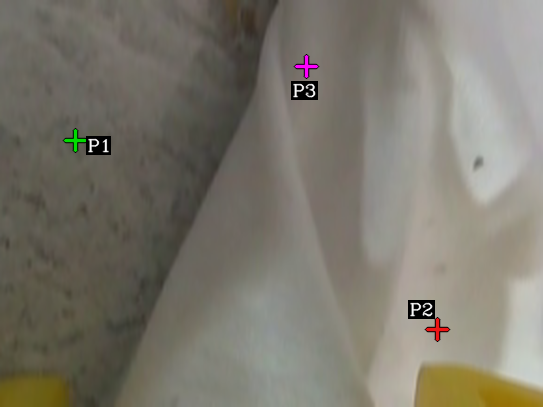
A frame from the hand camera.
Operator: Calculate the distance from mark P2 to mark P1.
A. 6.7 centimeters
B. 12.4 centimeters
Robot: A.
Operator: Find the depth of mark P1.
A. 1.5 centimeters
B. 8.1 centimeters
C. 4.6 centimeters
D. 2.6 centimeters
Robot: B.
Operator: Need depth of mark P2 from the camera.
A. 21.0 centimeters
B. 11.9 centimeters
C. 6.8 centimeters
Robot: B.
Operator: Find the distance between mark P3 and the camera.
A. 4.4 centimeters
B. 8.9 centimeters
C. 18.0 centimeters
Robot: B.
